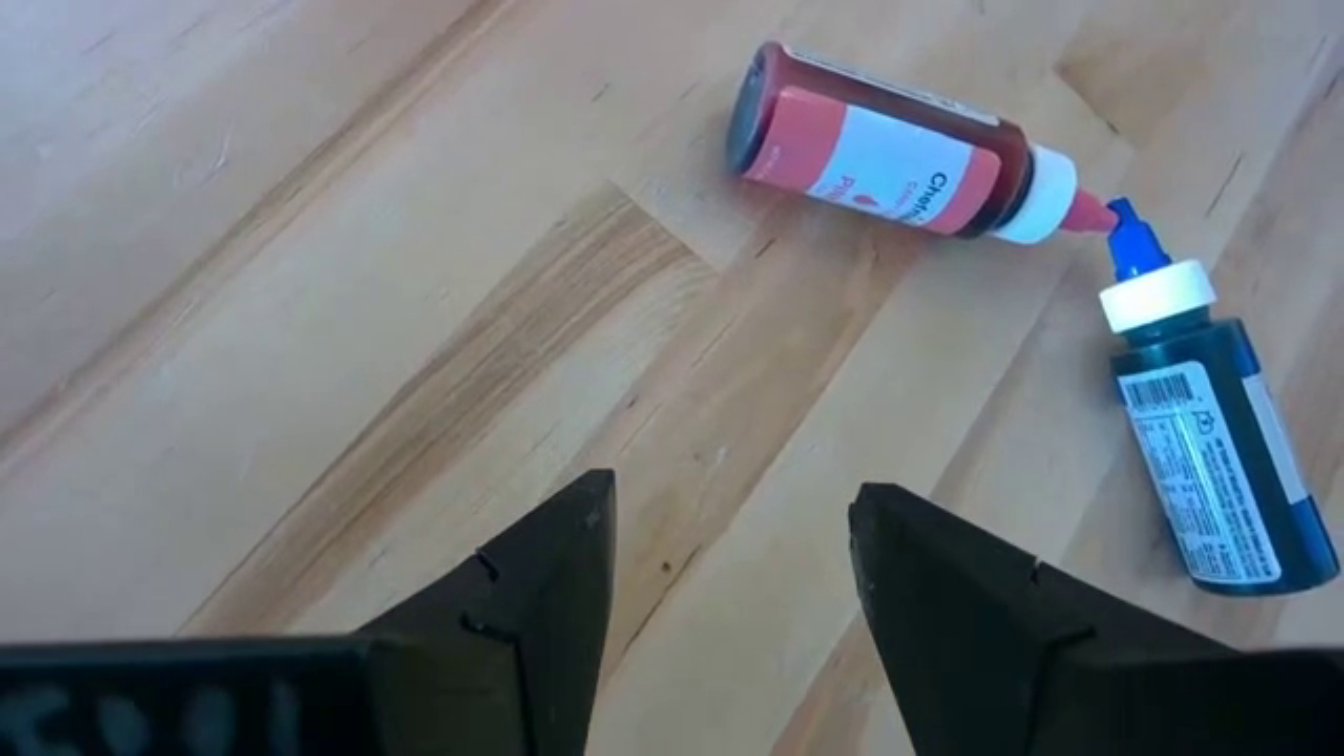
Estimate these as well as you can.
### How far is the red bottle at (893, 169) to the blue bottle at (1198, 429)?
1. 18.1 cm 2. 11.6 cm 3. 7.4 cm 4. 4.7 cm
2

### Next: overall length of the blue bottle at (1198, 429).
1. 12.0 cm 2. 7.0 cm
1

